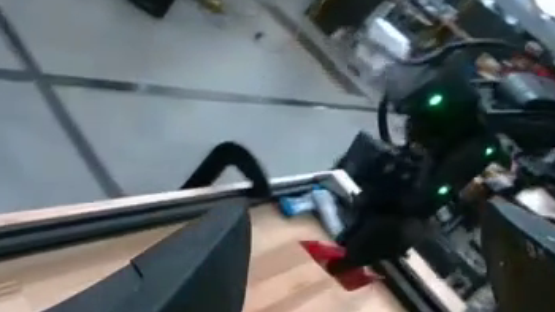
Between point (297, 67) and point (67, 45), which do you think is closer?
point (67, 45)

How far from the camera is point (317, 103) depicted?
423.3cm

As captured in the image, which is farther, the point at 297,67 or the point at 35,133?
the point at 297,67

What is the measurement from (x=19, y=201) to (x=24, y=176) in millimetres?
118

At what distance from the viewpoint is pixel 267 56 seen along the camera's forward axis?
4306 millimetres

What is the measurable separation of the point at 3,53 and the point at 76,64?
0.33 meters

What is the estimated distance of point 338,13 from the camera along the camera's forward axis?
541.7cm

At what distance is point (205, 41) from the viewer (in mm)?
3703

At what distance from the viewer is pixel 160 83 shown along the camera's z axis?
9.193ft

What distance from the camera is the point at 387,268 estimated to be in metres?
0.76

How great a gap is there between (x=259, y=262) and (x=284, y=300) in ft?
0.18

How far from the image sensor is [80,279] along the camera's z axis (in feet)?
1.45

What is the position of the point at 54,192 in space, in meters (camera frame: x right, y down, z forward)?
(-0.723, 0.118, 1.755)

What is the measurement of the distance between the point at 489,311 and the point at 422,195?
44.1 centimetres

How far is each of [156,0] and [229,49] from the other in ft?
2.16

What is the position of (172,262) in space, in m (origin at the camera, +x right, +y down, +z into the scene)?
(-0.015, 0.015, 0.077)

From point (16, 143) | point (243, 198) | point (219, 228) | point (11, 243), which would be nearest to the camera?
point (219, 228)

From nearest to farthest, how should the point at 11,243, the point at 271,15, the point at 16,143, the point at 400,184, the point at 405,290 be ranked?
the point at 11,243 → the point at 400,184 → the point at 405,290 → the point at 16,143 → the point at 271,15

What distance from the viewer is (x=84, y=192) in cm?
184.2

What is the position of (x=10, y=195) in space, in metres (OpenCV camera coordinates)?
(-0.803, 0.118, 1.631)

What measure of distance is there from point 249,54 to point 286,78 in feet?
1.17

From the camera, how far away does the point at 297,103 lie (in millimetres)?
3925

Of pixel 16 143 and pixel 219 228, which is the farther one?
pixel 16 143
